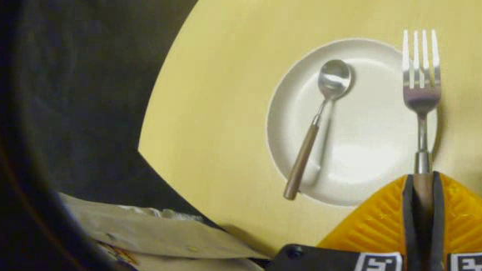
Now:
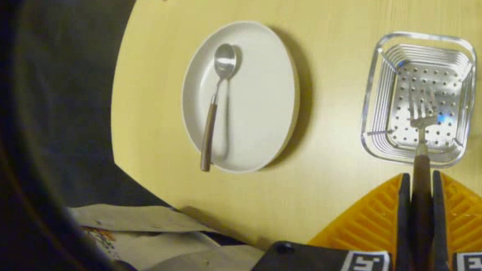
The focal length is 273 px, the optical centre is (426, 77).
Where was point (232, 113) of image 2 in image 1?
[331, 138]
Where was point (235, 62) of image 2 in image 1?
[347, 82]
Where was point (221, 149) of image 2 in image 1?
[310, 176]
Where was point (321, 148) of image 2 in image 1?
hidden
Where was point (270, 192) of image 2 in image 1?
hidden
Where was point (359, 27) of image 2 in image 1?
out of view
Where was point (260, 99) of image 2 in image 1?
[375, 128]
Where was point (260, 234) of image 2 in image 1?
hidden
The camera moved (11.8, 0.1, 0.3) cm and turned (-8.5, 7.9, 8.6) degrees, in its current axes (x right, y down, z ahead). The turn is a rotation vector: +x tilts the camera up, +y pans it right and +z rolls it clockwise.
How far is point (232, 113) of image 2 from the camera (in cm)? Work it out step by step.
In image 1: (331, 138)
Lens distortion: too large to triangulate
Estimated depth ≈ 30.5 cm
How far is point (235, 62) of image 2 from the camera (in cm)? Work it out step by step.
In image 1: (347, 82)
Lens distortion: too large to triangulate
Estimated depth ≈ 31.1 cm
